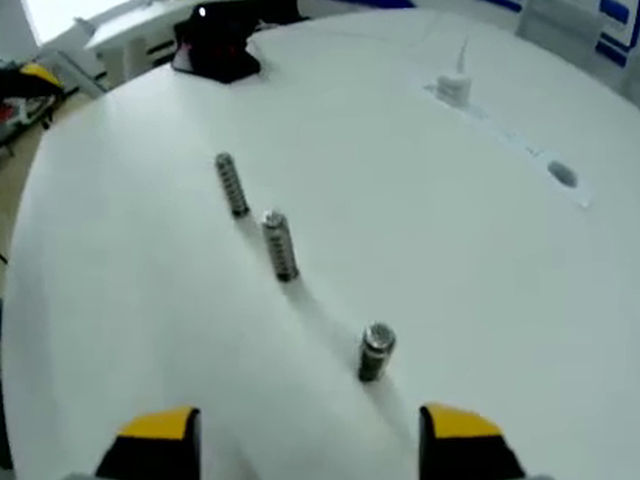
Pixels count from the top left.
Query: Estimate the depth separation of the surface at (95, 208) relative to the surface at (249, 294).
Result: Around 7.7 cm, I think.
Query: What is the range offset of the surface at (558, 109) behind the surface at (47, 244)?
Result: Around 11.2 cm, I think.
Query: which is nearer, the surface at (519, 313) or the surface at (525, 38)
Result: The nearer one is the surface at (519, 313).
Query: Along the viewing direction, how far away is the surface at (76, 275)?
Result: The camera is 23.7 cm from the surface at (76, 275).
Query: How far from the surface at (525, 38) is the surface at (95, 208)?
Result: Straight line: 190.4 cm.
